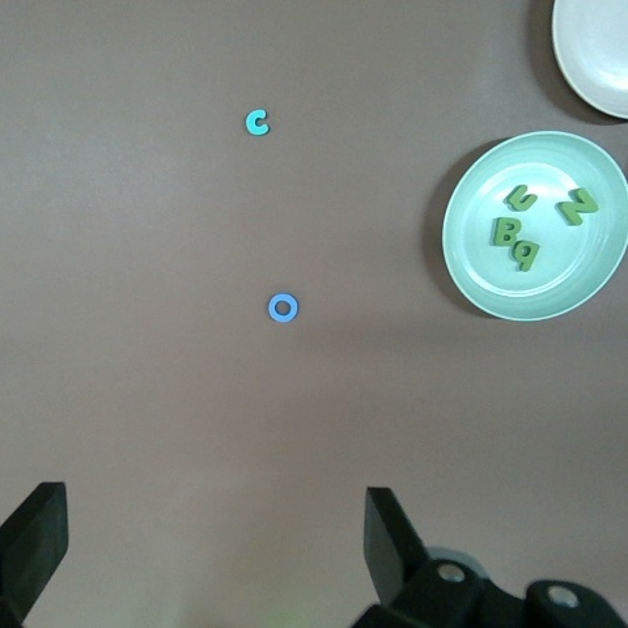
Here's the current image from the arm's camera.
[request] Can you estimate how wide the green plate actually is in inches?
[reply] 7.8 inches
